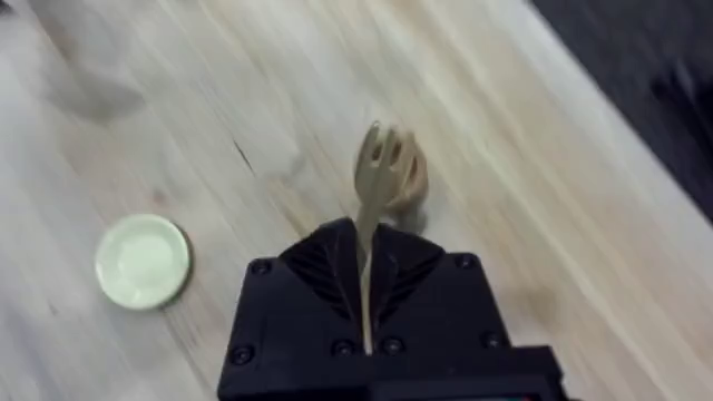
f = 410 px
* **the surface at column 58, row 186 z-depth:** 375 mm.
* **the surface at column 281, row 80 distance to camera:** 392 mm.
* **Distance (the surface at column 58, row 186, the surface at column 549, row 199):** 455 mm.
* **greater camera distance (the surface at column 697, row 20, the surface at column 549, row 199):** The surface at column 697, row 20.
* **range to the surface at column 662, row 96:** 1286 mm.
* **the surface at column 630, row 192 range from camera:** 383 mm.
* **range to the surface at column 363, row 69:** 395 mm.
